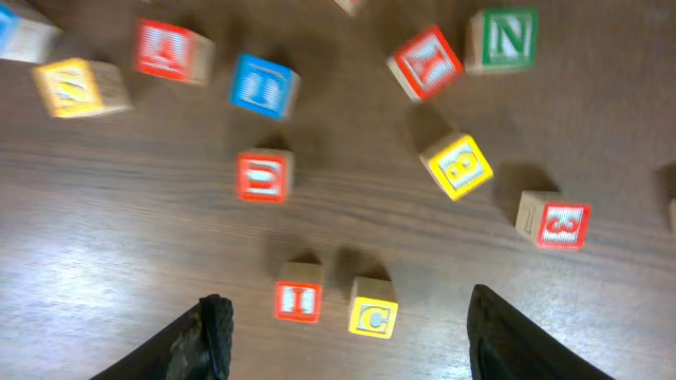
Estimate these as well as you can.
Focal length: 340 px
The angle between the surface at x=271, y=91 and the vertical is 88°.
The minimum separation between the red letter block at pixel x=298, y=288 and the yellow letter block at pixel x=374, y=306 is 0.8 in.
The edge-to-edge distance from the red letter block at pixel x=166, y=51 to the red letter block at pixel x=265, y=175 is 2.1 in.
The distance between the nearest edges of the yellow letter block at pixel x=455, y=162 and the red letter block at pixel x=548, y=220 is 1.5 in.
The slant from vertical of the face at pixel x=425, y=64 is 89°.
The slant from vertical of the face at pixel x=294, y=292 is 89°.
